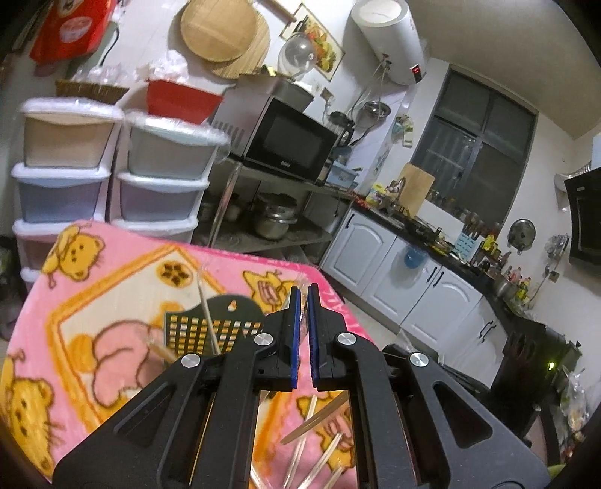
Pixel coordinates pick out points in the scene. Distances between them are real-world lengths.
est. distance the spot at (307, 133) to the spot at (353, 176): 829 millimeters
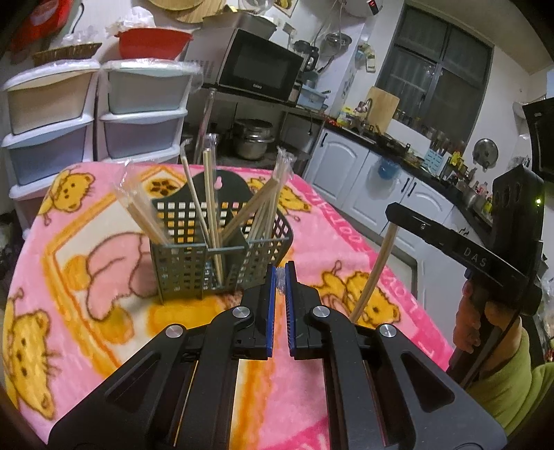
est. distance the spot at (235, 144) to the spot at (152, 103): 596 millimeters
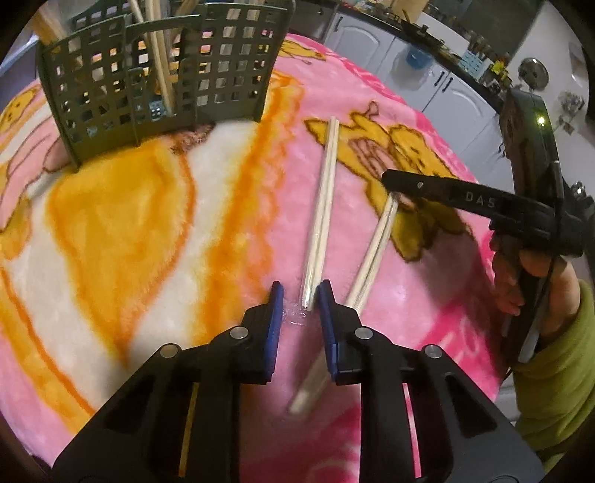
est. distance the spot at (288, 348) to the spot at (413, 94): 1640 millimeters
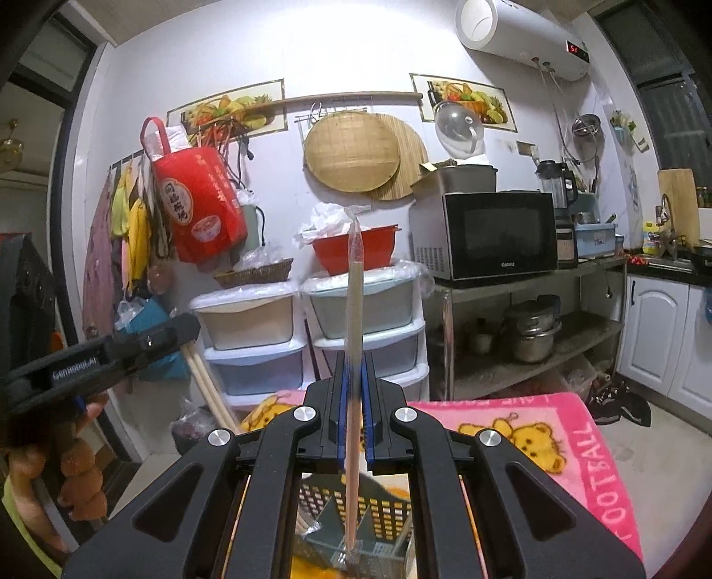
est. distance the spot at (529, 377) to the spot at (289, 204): 1190 millimeters
